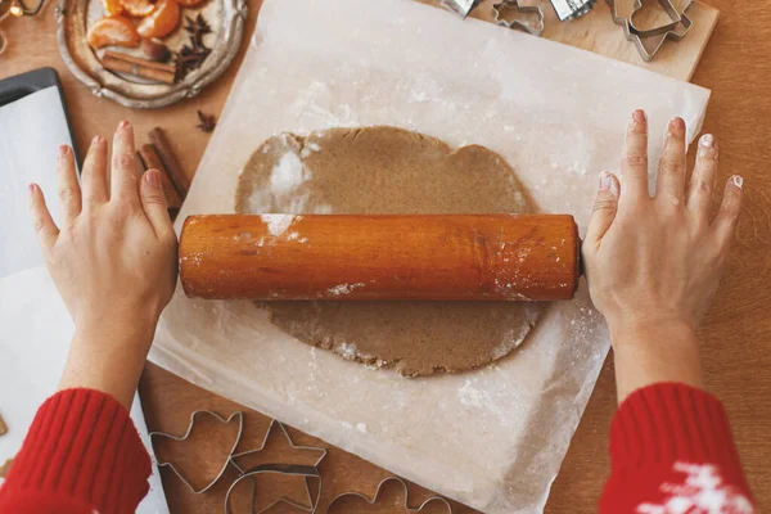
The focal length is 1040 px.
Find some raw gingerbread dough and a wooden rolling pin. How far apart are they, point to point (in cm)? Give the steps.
Raw gingerbread dough: pixel (389, 192), depth ≈ 80.7 cm
Wooden rolling pin: pixel (381, 257), depth ≈ 74.7 cm
Difference across the image ≈ 5.1 cm
Depth difference = 80.7 - 74.7 = 6.0 cm
Total distance = sqrt(difference across the image^2 + depth difference^2) = sqrt(5.1^2 + 6.0^2) = 7.9 cm
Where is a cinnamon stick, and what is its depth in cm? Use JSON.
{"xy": [165, 179], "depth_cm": 82.7}
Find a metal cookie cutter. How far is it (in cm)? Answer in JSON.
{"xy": [188, 434], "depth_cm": 80.9}
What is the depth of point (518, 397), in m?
0.783
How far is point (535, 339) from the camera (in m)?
0.790
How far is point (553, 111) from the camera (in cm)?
81.0
